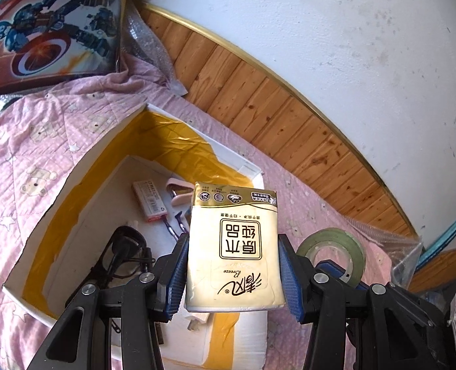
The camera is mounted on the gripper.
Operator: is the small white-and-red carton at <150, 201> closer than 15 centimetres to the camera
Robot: Nope.
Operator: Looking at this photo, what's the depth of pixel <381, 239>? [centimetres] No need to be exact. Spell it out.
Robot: Seventy-five centimetres.
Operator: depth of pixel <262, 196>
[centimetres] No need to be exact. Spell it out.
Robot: Twelve centimetres.
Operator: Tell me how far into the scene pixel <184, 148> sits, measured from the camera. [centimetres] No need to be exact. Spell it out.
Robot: Thirty-three centimetres.
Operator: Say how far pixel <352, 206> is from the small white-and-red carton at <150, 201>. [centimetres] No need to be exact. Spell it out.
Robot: Seventy-six centimetres.
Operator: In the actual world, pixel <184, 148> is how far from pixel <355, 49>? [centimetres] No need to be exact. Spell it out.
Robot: Fifty-six centimetres.
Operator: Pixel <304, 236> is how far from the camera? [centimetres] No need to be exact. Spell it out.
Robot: Fifty-one centimetres.
